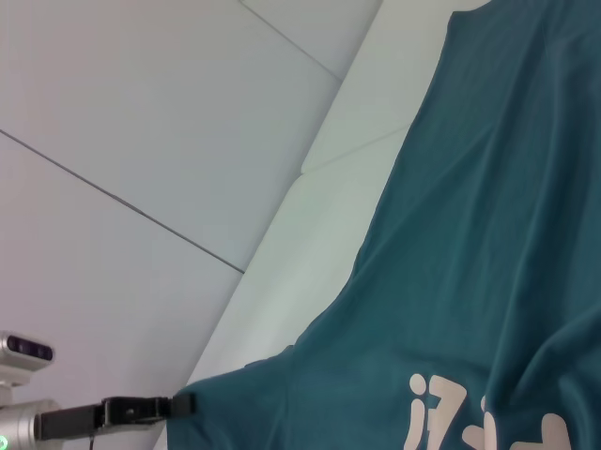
[request] So is the spot at (444, 17) further from the camera than 0.56 m, would you say?
[reply] yes
[request] What's the distance from my viewpoint to the spot at (316, 67) (m)? Reply in plain English.
[reply] From where the picture was taken, the spot at (316, 67) is about 1.040 m away.
[request] Is the spot at (366, 432) in front of the spot at (207, 370), as seen from the camera?
[reply] yes
[request] I'd like the distance from the camera to the spot at (482, 407). (Unit: m) Reply in plain English.
[reply] The distance from the camera to the spot at (482, 407) is 0.319 m.
[request] Which has the larger depth value, the spot at (366, 306) or the spot at (516, 332)? Reply in plain English.
[reply] Comparing how far the spot at (366, 306) and the spot at (516, 332) are from the camera, the farther is the spot at (366, 306).
[request] What is the Euclidean distance between the spot at (316, 67) and the spot at (444, 17) (m)? Reply in plain English.
[reply] distance from the spot at (316, 67) to the spot at (444, 17) is roughly 0.333 m
